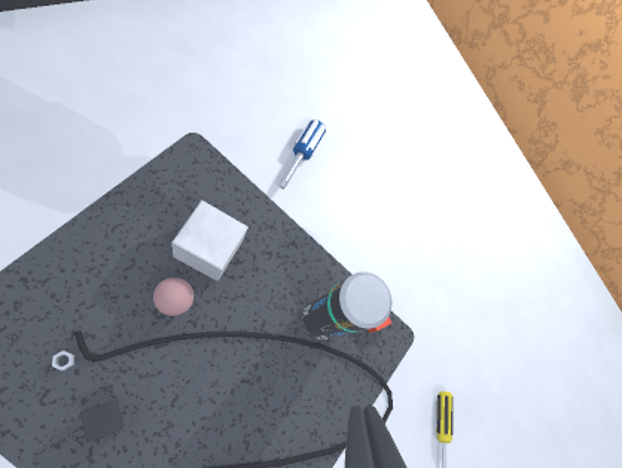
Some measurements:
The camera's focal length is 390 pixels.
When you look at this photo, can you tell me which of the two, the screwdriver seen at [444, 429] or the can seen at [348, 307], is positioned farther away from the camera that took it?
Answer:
That's the screwdriver.
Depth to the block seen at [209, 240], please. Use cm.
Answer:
Estimated at 40.9 cm.
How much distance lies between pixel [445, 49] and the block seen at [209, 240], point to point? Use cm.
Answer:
It's about 56.1 cm.
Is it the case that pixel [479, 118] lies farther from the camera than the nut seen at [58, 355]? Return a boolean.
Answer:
true
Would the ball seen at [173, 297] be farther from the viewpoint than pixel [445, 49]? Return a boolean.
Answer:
false
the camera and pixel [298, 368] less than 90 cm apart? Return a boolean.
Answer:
true
